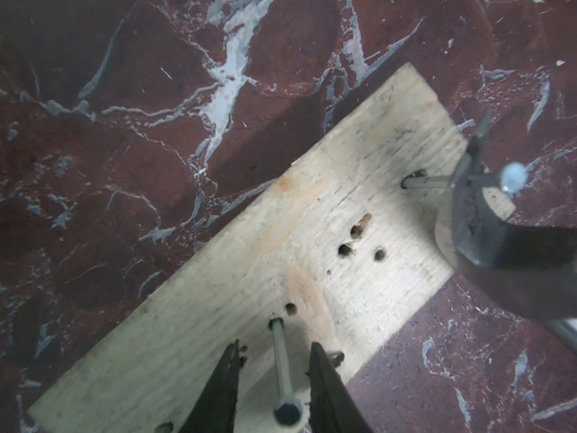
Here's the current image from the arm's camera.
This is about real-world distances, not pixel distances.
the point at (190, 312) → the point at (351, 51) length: 0.16 metres
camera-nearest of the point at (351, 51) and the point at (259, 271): the point at (259, 271)
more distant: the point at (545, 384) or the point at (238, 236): the point at (545, 384)
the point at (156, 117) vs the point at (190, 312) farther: the point at (156, 117)
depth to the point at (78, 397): 0.09 metres
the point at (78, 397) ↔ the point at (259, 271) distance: 0.08 metres
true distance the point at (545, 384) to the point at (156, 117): 0.28 metres
